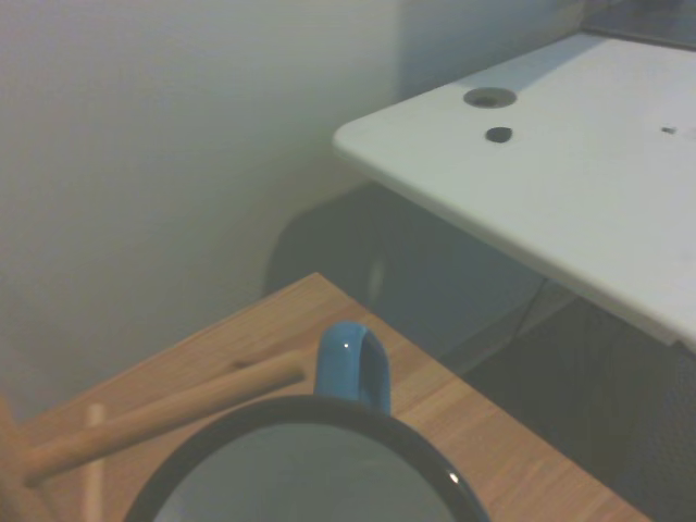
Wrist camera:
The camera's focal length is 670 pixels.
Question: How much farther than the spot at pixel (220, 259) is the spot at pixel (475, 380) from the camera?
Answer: 64.7 centimeters

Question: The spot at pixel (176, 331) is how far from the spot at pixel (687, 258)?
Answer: 63.7 centimeters

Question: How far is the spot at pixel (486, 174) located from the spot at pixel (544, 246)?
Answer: 13.5 centimeters

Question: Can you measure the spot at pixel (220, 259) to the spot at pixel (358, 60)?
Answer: 32.7 centimeters

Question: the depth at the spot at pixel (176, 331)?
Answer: 92.4 centimeters

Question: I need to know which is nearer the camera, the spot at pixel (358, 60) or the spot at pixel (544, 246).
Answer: the spot at pixel (544, 246)

